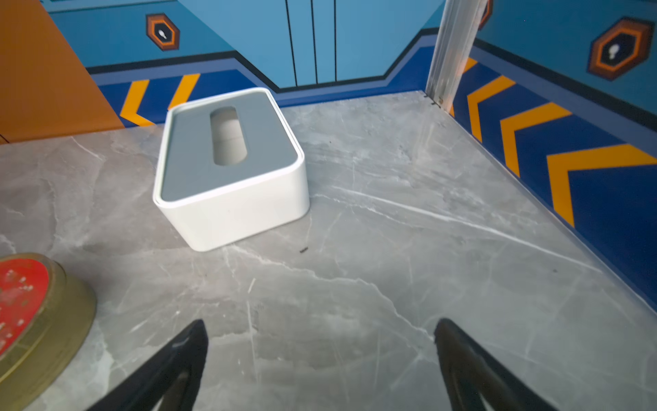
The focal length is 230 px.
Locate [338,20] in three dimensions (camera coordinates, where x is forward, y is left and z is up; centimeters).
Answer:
(36.2, -2.6, 26.2)

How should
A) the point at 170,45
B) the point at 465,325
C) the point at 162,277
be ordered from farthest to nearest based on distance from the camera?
the point at 170,45 > the point at 162,277 > the point at 465,325

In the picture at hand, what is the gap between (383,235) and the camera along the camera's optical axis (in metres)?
0.214

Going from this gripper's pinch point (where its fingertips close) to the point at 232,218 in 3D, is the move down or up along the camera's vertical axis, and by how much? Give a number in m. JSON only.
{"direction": "up", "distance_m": 0.035}

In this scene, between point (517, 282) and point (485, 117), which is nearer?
point (517, 282)

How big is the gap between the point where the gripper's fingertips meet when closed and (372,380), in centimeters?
8.2

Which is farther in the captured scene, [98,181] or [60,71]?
[60,71]

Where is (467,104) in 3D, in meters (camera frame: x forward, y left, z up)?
(0.397, -0.251, 0.152)

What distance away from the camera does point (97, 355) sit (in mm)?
162

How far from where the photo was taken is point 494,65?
0.333 metres

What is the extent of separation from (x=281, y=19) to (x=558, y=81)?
0.364 meters

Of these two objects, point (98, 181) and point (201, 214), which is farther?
point (98, 181)

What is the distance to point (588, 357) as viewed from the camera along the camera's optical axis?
0.477ft

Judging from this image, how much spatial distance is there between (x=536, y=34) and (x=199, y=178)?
0.399 m

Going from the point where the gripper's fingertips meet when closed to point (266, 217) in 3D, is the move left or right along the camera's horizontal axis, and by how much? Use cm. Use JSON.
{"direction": "left", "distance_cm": 5.0}

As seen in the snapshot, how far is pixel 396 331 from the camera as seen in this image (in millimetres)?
162

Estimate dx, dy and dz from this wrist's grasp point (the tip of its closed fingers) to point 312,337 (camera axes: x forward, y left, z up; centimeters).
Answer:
(6.8, 0.6, -4.1)

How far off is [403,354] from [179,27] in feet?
1.524

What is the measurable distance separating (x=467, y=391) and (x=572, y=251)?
197mm

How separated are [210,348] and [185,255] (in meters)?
0.086

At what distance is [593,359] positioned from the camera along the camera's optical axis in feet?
0.474

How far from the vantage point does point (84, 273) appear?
206mm

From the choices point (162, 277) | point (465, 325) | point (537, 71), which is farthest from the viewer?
point (537, 71)

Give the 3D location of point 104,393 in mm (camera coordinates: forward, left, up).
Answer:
(148, 140, -117)

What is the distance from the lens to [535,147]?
0.291 metres

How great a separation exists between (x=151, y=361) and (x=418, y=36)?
19.50 inches

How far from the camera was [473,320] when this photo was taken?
0.536 feet
